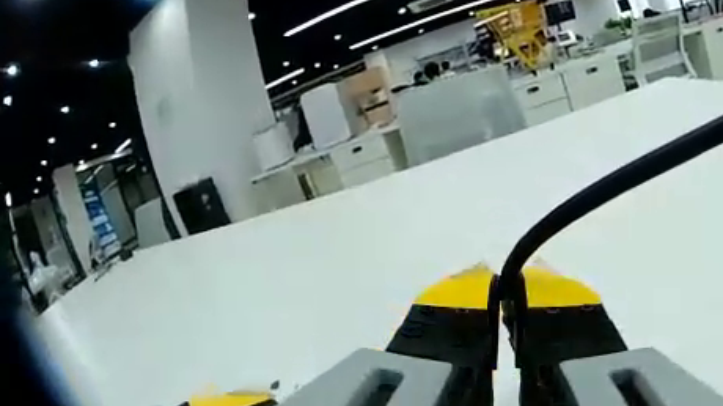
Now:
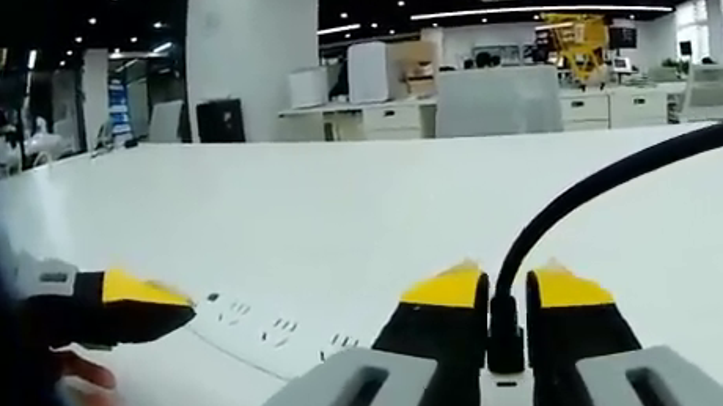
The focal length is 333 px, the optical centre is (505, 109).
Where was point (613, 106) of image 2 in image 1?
[568, 82]
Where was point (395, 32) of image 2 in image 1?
[339, 65]
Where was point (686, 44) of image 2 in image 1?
[623, 1]
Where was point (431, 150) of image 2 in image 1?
[409, 181]
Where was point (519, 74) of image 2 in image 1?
[470, 79]
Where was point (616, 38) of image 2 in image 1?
[554, 14]
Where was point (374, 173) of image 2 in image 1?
[365, 220]
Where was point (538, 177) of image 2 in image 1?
[515, 180]
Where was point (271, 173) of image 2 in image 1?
[269, 248]
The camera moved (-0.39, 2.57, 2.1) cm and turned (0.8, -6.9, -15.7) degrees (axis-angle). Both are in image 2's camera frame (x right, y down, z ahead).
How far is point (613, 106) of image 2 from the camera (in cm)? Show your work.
In image 1: (568, 82)
Lens distortion: small
With the camera's turn undone = (568, 82) rotated by (-0.8, 6.9, 15.7) degrees = (615, 110)
Parallax in y = 110 - 106 = 4 px, too small to triangulate
Depth ~ 206.1 cm
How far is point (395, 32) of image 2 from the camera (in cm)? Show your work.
In image 1: (339, 65)
Lens distortion: too large to triangulate
Depth ~ 506.8 cm
